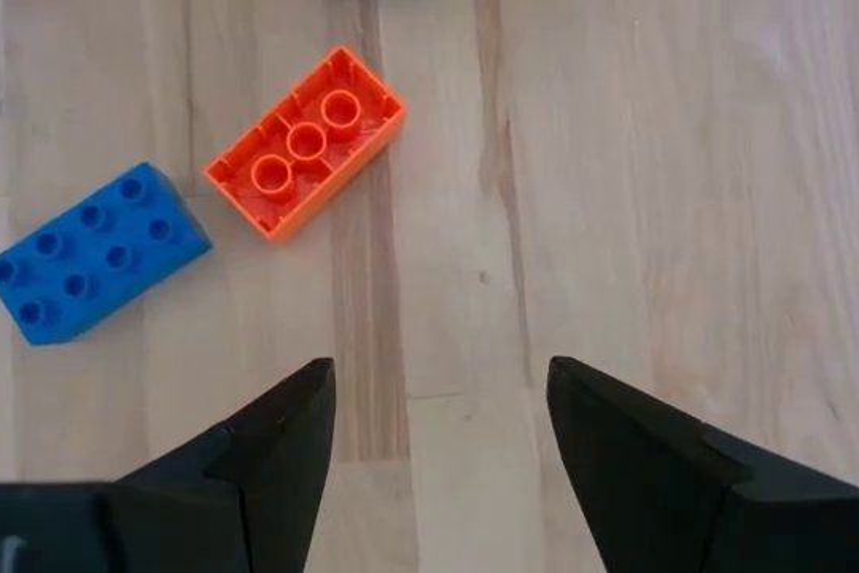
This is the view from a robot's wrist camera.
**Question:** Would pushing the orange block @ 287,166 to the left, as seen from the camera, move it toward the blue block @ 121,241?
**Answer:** Yes

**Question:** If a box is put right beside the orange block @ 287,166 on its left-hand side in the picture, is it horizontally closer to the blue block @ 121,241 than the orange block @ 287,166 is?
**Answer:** Yes

